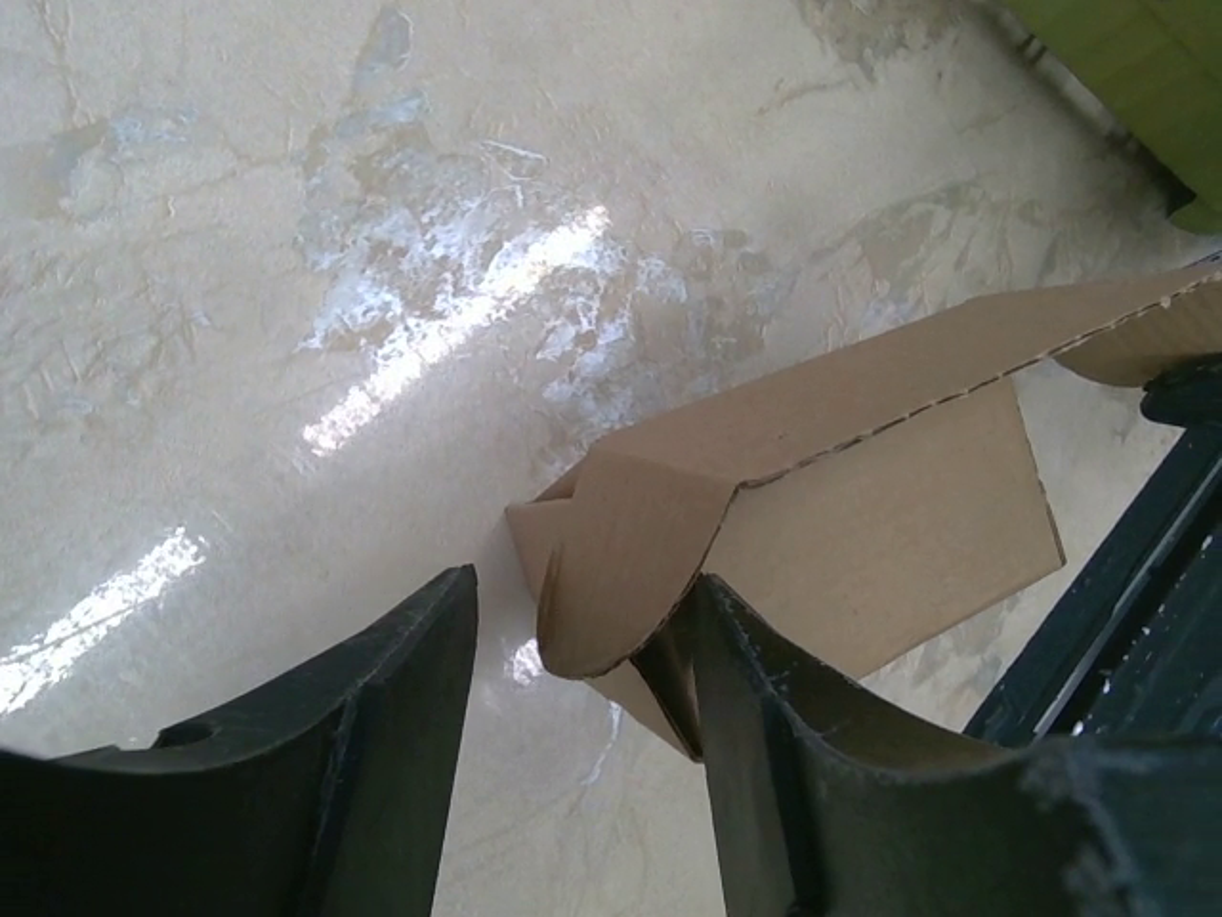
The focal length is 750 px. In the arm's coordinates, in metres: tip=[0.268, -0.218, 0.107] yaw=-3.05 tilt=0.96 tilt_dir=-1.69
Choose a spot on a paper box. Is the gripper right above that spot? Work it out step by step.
Paper box: pixel (860, 488)
Where the gripper would land: (582, 587)
Gap right in the image ≈ 0.062 m
Gap up in the image ≈ 0.021 m
Image right, in the arm's axes = (cos(yaw), sin(yaw)) = (cos(-3.05), sin(-3.05)) = (-0.996, -0.091)
Image up, in the arm's axes = (-sin(yaw), cos(yaw)) = (0.091, -0.996)
Move = gap right * image right + gap up * image up = 0.062 * (-0.996, -0.091) + 0.021 * (0.091, -0.996) = (-0.060, -0.027) m
New position = tip + move = (0.268, -0.218) + (-0.060, -0.027) = (0.208, -0.245) m
Length of the move = sqrt((-0.060)^2 + (-0.027)^2) = 0.066 m
Lined up (within 0.02 m)? 0.066 >= 0.02, so no
